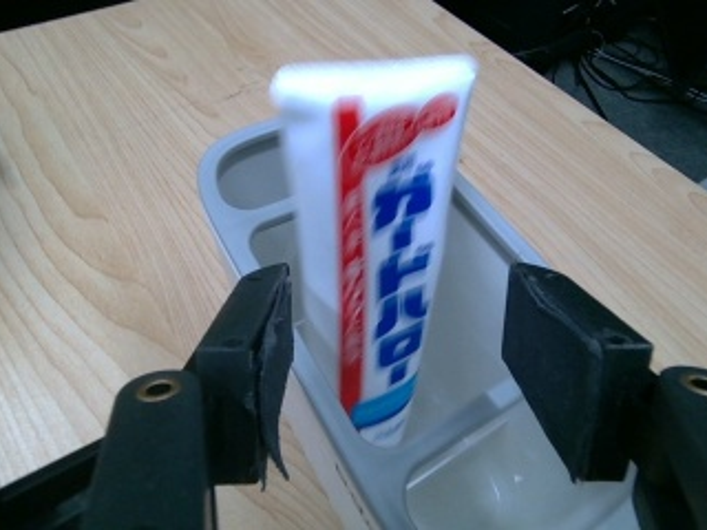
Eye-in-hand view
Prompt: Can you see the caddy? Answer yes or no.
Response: yes

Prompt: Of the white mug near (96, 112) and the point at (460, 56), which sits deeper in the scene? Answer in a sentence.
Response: I don't see a white mug.

